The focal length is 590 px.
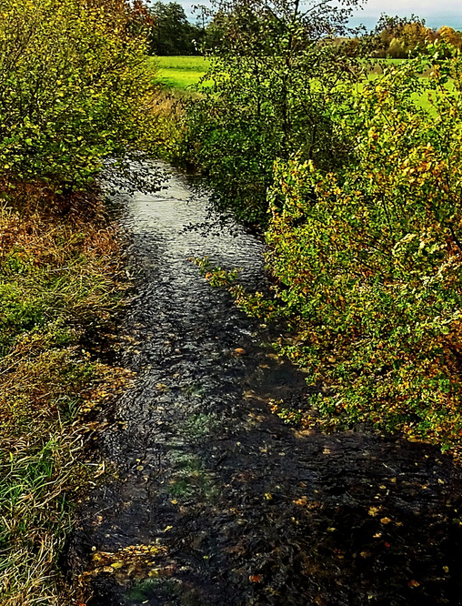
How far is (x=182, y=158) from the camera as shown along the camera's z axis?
25.8 meters

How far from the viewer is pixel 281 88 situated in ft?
45.6

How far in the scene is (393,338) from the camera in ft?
20.9

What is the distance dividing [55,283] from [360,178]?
24.9ft

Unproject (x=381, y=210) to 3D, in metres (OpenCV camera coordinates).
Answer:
(1.75, -1.07, 7.06)

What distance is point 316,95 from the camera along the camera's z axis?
534 inches

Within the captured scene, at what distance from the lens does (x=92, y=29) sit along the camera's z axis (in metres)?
16.8

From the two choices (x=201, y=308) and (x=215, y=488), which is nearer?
(x=215, y=488)

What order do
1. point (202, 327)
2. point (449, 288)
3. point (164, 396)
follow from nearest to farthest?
point (449, 288) < point (164, 396) < point (202, 327)

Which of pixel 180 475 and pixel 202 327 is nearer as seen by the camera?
pixel 180 475

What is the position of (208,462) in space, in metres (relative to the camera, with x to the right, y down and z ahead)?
(-0.33, 2.35, 8.60)

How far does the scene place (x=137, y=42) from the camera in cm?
1888

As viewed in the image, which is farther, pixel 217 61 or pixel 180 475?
pixel 217 61

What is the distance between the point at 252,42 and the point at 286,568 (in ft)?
37.3

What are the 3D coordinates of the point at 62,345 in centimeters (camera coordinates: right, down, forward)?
(-317, 80, 1103)

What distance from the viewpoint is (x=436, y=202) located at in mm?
6670

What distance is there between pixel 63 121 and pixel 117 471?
32.1 ft

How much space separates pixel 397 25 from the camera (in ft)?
41.4

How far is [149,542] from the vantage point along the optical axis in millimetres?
7103

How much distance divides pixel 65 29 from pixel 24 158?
4019 mm

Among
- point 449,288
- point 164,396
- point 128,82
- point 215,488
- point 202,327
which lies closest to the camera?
point 449,288

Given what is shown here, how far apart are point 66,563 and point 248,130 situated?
35.0 feet

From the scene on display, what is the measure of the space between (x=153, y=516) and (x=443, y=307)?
4429 mm
